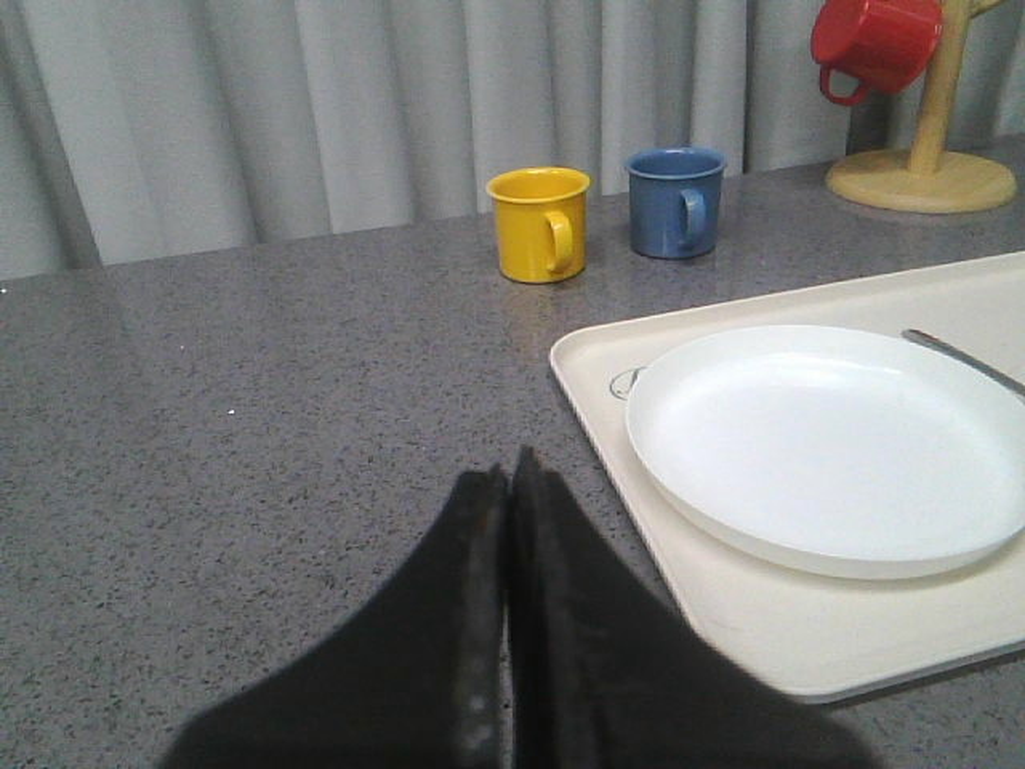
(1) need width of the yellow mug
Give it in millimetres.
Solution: 68
